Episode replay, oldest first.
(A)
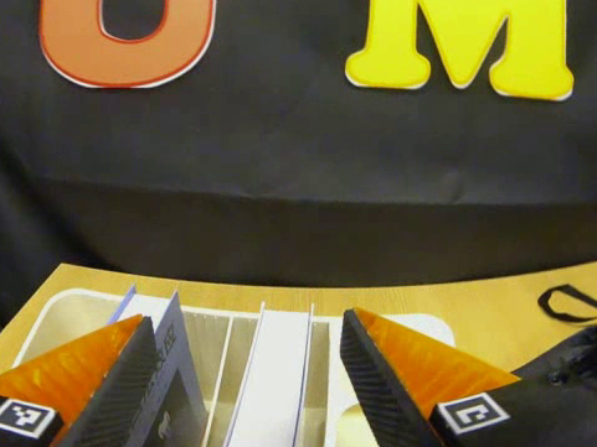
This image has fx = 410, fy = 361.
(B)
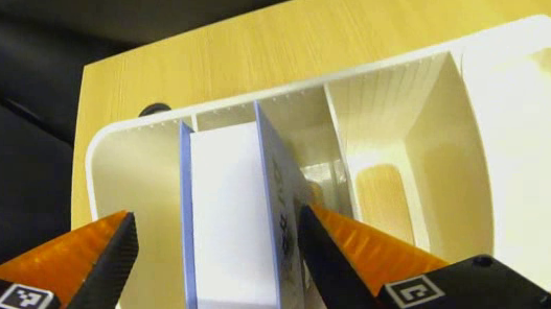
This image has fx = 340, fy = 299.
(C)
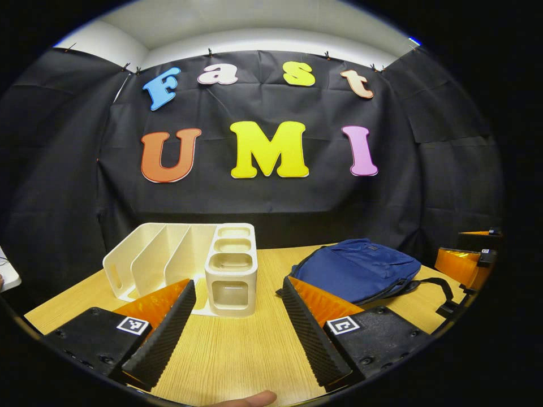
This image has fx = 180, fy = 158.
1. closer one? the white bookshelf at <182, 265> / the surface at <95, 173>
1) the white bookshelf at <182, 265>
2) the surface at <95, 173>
1
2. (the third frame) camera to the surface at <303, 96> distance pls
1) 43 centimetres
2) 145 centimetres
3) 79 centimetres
3
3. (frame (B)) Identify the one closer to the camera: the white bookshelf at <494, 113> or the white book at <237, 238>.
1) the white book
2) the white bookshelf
1
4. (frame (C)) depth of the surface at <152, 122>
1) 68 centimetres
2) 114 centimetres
1
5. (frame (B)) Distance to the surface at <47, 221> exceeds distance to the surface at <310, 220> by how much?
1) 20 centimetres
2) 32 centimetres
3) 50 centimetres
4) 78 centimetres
3
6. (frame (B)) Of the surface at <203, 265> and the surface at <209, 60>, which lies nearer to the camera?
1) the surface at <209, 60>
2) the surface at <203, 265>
2
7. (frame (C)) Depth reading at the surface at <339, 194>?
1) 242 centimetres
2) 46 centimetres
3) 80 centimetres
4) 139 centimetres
3
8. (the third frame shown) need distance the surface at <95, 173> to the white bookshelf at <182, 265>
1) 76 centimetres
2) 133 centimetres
1
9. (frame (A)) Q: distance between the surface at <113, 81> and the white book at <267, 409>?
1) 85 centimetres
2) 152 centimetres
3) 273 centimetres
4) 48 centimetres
4
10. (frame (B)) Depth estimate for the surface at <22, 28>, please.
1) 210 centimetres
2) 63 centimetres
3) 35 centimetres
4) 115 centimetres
3
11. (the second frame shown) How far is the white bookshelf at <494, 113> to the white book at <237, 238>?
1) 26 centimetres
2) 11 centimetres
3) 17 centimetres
3
